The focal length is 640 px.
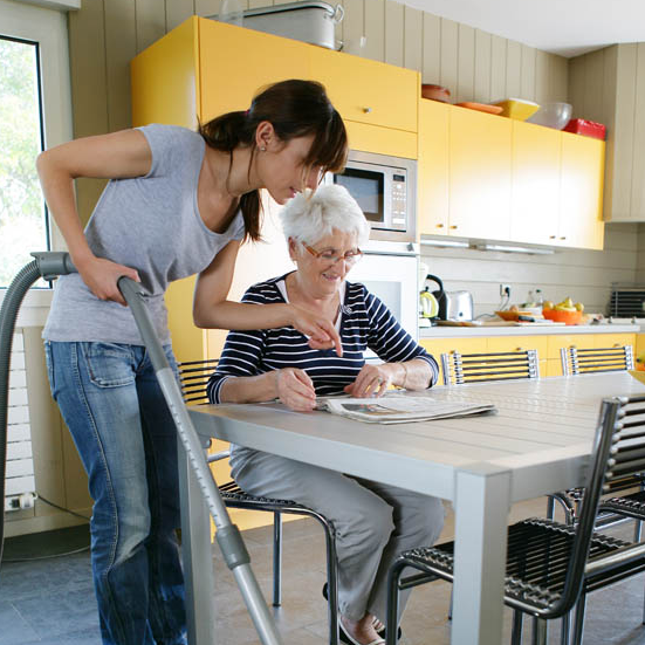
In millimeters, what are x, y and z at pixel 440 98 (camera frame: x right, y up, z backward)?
(647, 1224, -3509)

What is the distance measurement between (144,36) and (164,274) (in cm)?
191

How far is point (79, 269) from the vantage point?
1.22 meters

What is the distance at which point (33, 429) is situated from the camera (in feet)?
8.81

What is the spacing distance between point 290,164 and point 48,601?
1595 millimetres

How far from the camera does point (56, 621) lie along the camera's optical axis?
188 centimetres

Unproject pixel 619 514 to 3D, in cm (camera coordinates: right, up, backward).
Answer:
(70, -45, -151)

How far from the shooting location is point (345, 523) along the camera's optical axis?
1378mm

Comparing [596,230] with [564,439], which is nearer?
[564,439]

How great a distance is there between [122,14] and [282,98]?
1.89 meters

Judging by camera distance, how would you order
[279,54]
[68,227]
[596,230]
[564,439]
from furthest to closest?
[596,230] > [279,54] > [68,227] > [564,439]

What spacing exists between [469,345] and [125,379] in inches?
92.1

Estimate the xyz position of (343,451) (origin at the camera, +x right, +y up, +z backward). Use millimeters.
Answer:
(32, -194, -967)

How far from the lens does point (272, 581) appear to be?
6.95ft

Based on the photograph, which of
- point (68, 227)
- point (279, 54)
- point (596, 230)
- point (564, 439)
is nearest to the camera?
point (564, 439)

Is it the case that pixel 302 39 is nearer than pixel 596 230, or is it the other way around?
pixel 302 39

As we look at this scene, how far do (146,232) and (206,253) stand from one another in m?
0.17

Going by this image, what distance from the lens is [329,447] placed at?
0.99 meters

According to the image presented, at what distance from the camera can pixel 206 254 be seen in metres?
1.47

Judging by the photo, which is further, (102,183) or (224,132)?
(102,183)

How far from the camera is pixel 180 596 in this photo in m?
1.51

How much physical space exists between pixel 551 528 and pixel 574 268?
371cm

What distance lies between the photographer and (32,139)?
2.75 meters
